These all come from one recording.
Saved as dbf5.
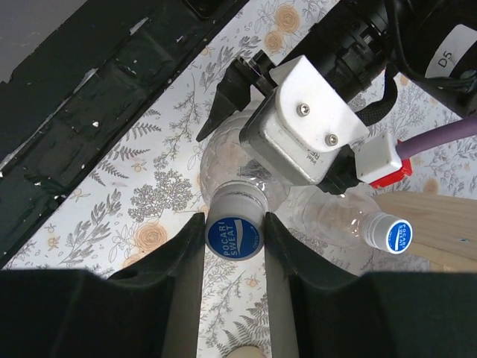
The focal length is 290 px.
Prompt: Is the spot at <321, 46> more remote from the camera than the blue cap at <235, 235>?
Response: Yep

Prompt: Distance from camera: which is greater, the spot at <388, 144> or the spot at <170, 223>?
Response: The spot at <170, 223>

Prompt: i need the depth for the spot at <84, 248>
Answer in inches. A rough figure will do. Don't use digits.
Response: Fourteen inches

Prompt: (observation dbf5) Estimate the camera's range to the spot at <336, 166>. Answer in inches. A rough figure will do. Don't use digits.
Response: Six inches

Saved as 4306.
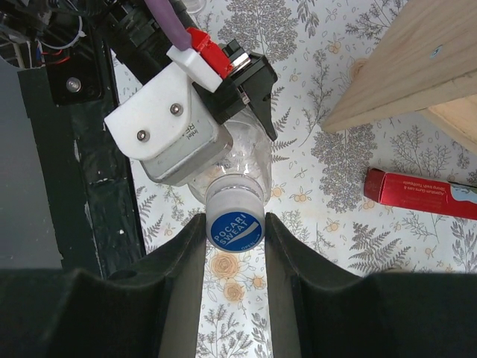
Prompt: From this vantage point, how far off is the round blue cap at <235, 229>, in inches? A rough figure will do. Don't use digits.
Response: Six inches

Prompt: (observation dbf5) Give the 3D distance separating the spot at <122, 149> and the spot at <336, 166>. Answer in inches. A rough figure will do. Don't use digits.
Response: Eleven inches

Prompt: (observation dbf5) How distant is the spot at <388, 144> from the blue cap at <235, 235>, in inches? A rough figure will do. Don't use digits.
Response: Three inches

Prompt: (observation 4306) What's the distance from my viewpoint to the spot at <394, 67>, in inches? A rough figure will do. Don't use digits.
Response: Ten inches

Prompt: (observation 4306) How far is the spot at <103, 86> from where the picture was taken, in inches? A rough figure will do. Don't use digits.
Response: Sixteen inches

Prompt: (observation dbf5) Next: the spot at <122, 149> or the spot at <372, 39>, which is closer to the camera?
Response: The spot at <372, 39>

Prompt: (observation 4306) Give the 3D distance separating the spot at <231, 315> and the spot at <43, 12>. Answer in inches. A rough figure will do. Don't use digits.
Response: Seventeen inches

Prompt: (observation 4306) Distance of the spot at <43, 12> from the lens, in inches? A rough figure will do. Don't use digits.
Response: Twelve inches

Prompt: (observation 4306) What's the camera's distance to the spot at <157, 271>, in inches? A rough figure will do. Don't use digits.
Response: Three inches

